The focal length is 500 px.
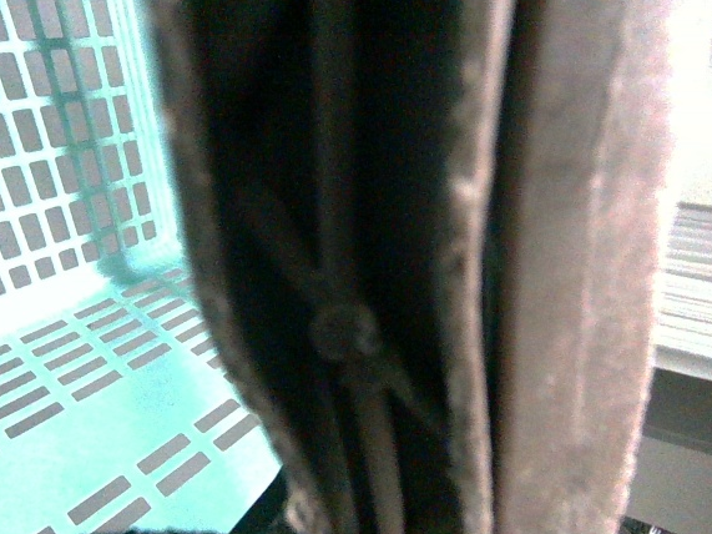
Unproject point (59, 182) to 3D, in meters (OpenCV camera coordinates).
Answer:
(-0.162, -0.046, 0.272)

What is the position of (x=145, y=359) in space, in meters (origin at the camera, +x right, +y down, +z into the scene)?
(-0.111, 0.049, 0.261)

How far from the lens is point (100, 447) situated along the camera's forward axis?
8.69 inches

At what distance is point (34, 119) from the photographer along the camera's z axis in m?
0.253

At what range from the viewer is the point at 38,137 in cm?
25.7

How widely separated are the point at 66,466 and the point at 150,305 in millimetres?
108

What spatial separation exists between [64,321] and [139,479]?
12.3cm

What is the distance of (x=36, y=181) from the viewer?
264 mm

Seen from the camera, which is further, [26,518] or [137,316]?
[137,316]

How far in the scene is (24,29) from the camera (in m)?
0.238

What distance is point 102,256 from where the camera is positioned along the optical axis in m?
0.303

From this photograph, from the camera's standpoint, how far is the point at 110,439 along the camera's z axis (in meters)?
0.224

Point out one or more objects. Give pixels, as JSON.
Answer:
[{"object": "handle", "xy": [572, 282]}]

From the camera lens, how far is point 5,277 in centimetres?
26.8

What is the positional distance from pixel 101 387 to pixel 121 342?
0.031m

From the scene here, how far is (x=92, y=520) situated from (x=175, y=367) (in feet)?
0.265
